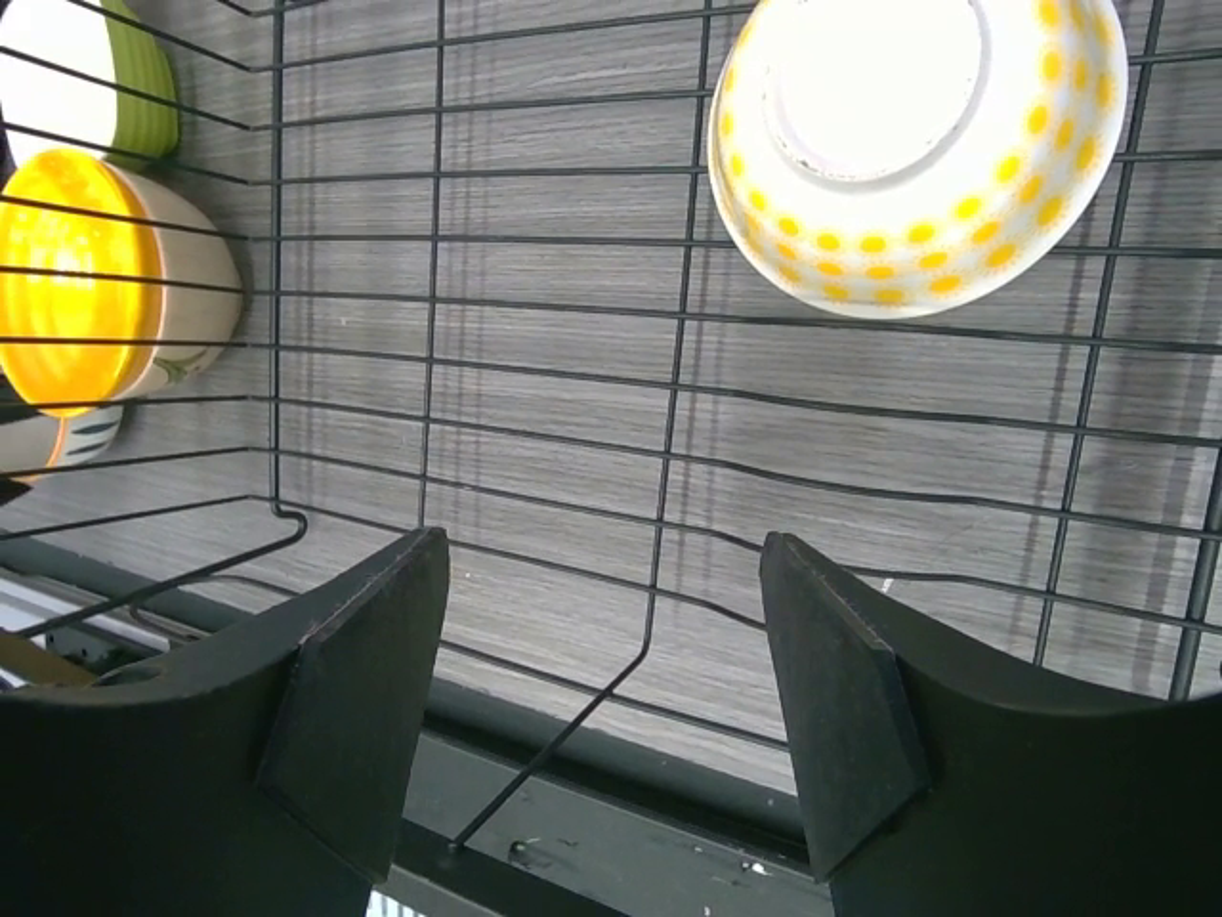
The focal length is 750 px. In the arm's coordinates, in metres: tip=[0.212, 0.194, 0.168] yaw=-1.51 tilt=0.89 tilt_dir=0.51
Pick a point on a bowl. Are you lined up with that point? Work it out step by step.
Bowl: pixel (79, 300)
Going straight down, the gripper lands at: (773, 481)
Offset right in the picture ≈ -0.318 m
Offset up in the picture ≈ 0.069 m
Picture right, in the arm's axes = (cos(yaw), sin(yaw)) = (cos(-1.51), sin(-1.51)) = (0.061, -0.998)
Picture up, in the arm's axes = (-sin(yaw), cos(yaw)) = (0.998, 0.061)
Move = offset right · picture right + offset up · picture up = -0.318 · (0.061, -0.998) + 0.069 · (0.998, 0.061) = (0.049, 0.322) m
Goal = tip + move = (0.212, 0.194) + (0.049, 0.322) = (0.261, 0.516) m
Length of the move = √(0.049² + 0.322²) = 0.326 m
Lined up (within 0.02 m)? 0.326 ≥ 0.02, so no
